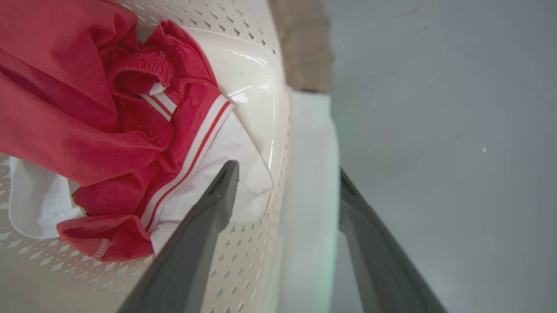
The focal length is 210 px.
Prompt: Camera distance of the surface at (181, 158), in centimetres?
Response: Roughly 22.1 cm.

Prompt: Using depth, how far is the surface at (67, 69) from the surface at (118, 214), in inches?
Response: Straight line: 5.0 in.

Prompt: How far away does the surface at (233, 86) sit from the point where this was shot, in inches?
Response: About 9.0 in from the camera.

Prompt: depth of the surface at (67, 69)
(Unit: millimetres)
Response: 149 mm.

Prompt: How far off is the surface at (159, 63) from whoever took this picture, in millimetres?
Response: Around 196 mm.

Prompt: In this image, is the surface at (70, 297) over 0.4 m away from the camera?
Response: No

